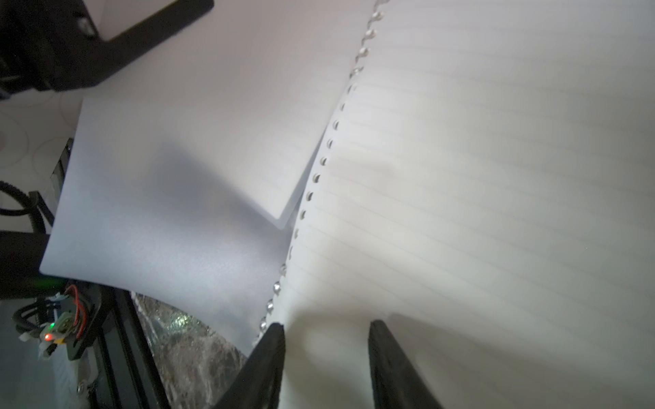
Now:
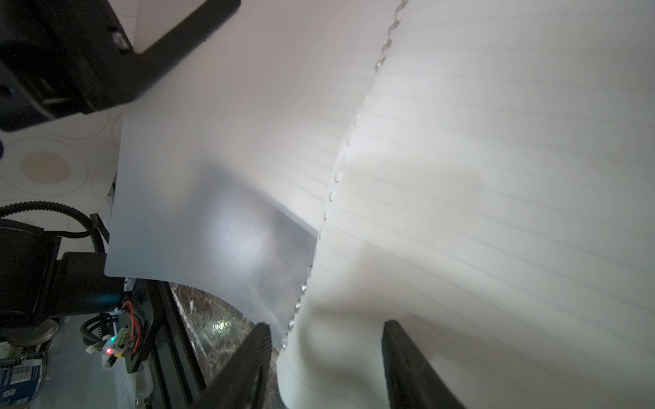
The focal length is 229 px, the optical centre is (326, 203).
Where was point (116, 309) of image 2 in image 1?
[57, 294]
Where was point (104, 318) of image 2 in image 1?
[43, 304]
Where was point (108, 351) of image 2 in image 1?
[47, 337]
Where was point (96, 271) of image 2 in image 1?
[33, 254]
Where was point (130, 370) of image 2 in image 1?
[72, 357]
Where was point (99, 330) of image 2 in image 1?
[37, 318]
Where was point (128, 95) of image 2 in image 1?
moved
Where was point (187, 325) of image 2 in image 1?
[139, 310]
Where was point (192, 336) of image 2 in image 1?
[144, 321]
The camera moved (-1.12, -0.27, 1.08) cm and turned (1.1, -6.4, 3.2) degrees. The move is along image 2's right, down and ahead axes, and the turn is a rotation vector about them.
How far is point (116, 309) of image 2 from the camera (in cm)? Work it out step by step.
In image 1: (57, 294)
Lens distortion: small, but non-square pixels can throw off triangulation
Depth by eye ~ 26.5 cm
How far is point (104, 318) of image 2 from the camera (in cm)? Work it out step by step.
In image 1: (43, 304)
Lens distortion: small, but non-square pixels can throw off triangulation
Depth by eye ~ 27.1 cm
